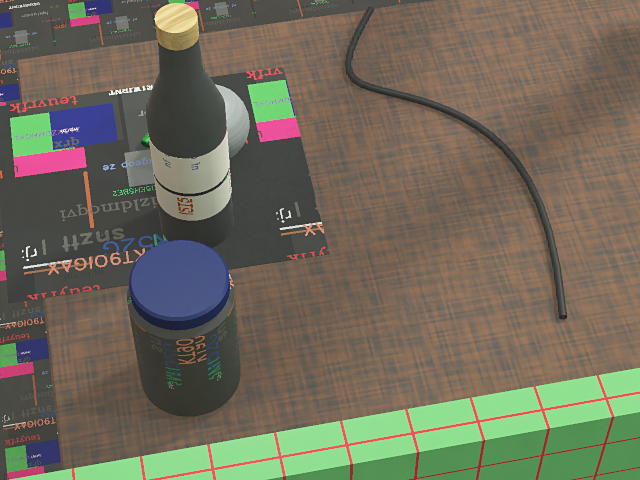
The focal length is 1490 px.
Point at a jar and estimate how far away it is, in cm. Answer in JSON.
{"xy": [184, 327], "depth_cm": 102.4}
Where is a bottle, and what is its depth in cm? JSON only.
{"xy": [188, 136], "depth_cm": 110.3}
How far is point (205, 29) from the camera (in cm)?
268.7
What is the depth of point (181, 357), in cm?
104.7
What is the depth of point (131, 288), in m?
1.032
